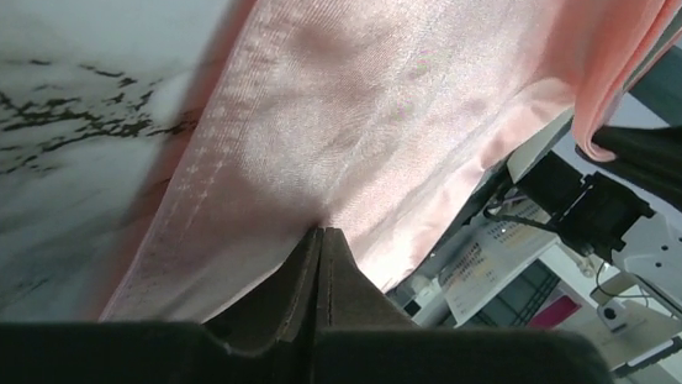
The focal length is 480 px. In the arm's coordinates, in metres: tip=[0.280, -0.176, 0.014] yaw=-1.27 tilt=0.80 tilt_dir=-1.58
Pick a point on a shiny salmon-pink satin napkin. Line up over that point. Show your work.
Shiny salmon-pink satin napkin: pixel (434, 11)
Going straight down, the gripper lands at: (319, 234)
Offset right in the image ≈ 0.036 m
Offset up in the image ≈ 0.067 m
Image right, in the arm's axes = (cos(yaw), sin(yaw)) = (cos(-1.27), sin(-1.27)) = (0.296, -0.955)
Image up, in the arm's axes = (-sin(yaw), cos(yaw)) = (0.955, 0.296)
Move = offset right × image right + offset up × image up = 0.036 × (0.296, -0.955) + 0.067 × (0.955, 0.296) = (0.075, -0.015) m
New position = tip + move = (0.280, -0.176) + (0.075, -0.015) = (0.355, -0.191) m
Length of the move = √(0.075² + (-0.015)²) = 0.076 m
Already lined up (within 0.02 m)? 0.076 ≥ 0.02, so no
